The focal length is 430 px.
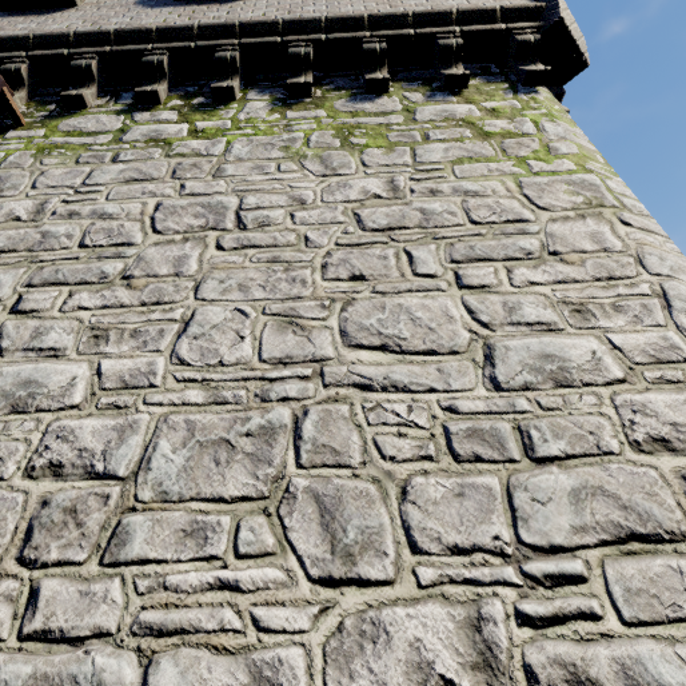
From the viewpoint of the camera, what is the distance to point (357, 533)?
2.27m

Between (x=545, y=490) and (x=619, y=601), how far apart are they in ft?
1.74

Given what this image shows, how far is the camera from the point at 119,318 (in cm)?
313

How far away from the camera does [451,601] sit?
2102 mm

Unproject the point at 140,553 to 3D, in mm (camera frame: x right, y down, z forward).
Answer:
(-1047, 1079, 2182)

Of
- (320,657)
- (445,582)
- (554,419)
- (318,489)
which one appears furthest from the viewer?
(554,419)

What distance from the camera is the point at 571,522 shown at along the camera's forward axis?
7.63 feet

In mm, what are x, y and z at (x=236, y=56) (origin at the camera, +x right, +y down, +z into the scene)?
(-1437, -3860, 5481)

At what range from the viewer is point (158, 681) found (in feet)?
6.19

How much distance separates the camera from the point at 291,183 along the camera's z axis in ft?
13.8

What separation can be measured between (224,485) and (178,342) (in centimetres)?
113

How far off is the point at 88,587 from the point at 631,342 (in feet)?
11.6

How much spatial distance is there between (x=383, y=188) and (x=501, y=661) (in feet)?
11.9

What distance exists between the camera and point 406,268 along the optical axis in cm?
346

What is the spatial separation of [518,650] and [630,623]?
1.74 feet

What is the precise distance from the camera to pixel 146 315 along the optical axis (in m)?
3.15

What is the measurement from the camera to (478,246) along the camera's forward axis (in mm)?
3623

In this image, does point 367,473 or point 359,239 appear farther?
point 359,239

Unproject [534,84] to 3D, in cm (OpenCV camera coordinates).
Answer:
(242, -330, 548)

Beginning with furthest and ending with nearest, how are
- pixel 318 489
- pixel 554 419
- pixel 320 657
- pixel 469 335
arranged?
pixel 469 335
pixel 554 419
pixel 318 489
pixel 320 657

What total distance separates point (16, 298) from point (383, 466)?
3149 millimetres

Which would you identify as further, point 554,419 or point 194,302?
point 194,302

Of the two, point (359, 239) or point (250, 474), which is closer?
point (250, 474)
